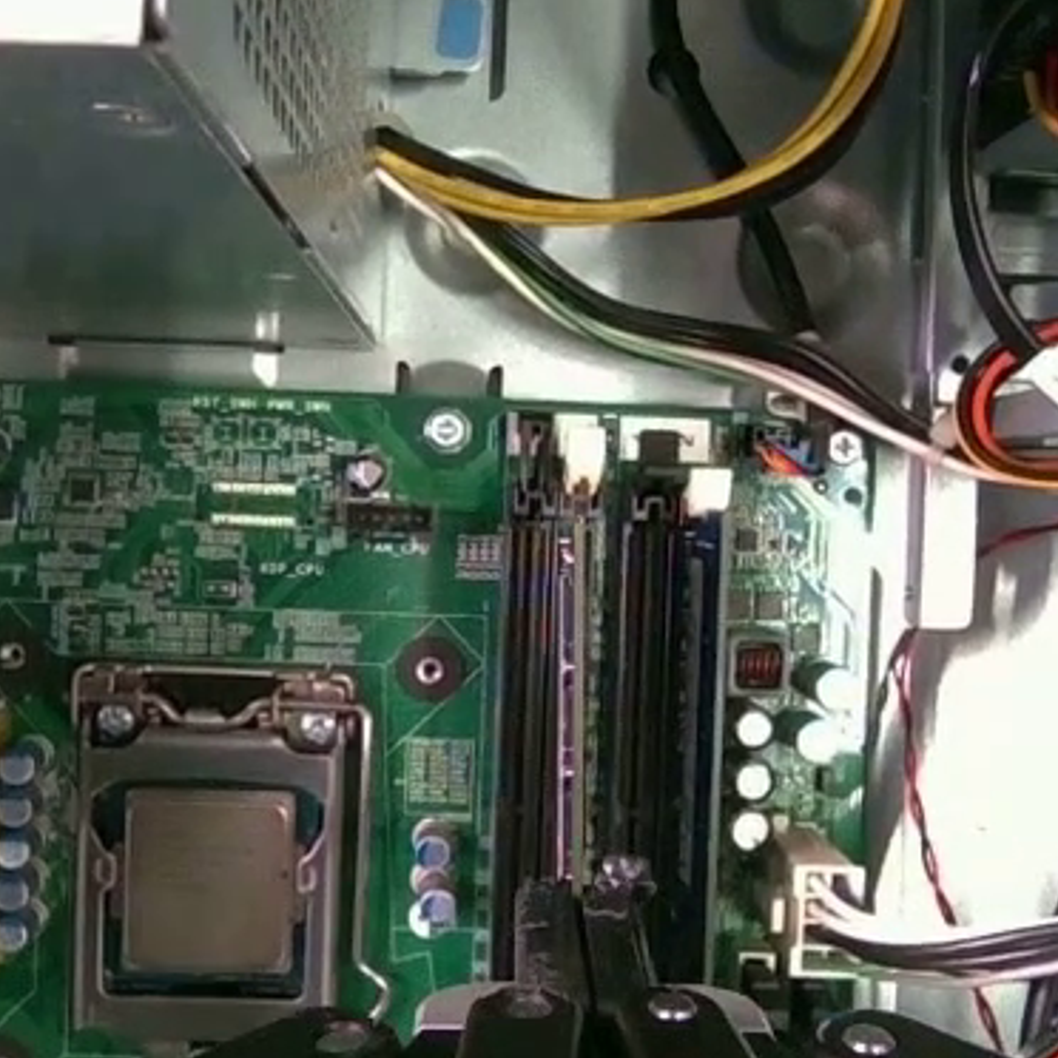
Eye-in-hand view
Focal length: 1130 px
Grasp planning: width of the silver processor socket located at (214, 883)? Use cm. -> Approx. 3.1 cm.
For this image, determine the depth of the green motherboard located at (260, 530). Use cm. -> Approx. 20.4 cm.
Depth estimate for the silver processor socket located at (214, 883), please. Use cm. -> Approx. 19.8 cm.
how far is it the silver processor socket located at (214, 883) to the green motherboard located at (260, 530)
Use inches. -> Approx. 2.5 in.
